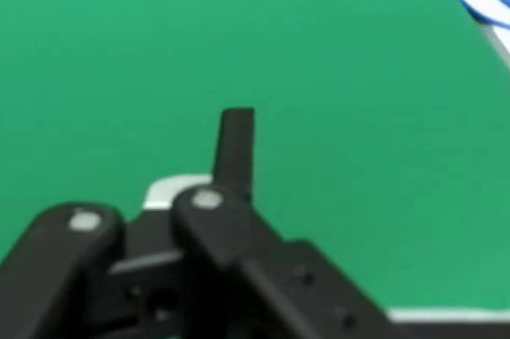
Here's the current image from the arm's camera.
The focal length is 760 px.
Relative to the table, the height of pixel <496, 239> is 0.000 m.
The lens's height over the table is 0.345 m.
